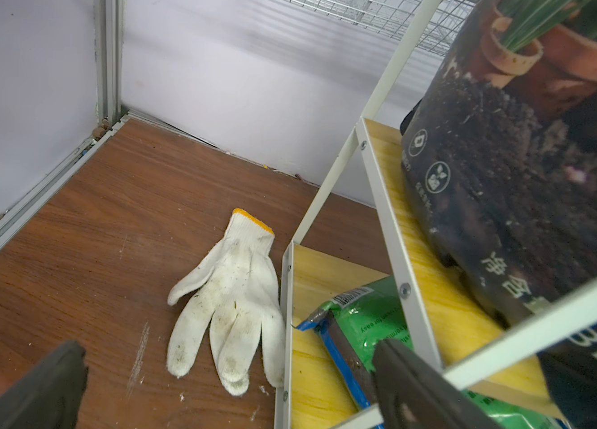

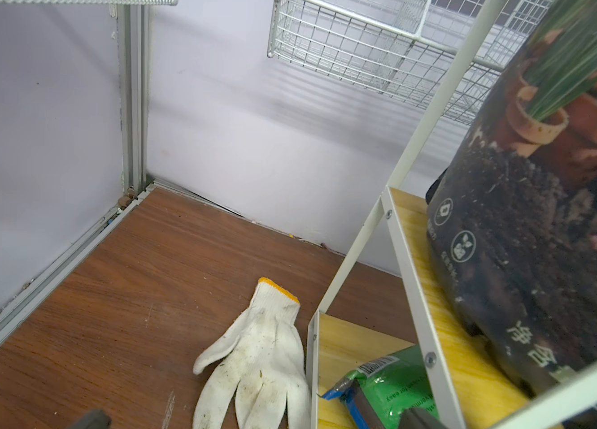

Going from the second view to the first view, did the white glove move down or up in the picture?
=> up
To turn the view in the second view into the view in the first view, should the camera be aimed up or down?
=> down
